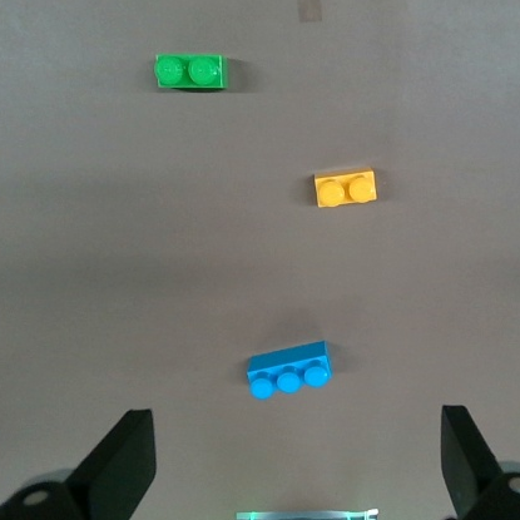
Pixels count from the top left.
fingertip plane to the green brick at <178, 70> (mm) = 314
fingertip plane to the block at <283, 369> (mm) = 389
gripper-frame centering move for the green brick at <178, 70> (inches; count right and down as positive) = [-5, -7]
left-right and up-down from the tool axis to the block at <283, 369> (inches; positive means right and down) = [-2, 5]
